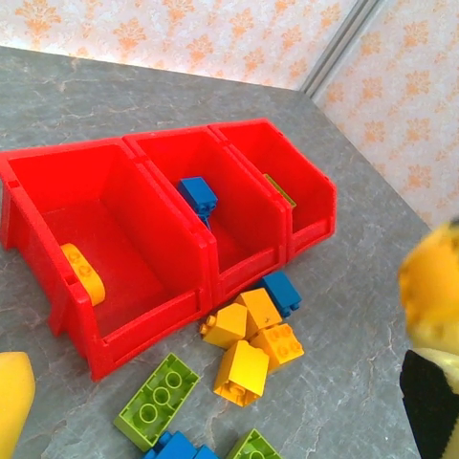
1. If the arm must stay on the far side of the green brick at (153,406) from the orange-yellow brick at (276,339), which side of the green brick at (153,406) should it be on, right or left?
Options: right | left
left
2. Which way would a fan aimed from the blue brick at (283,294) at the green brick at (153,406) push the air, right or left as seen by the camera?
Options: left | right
left
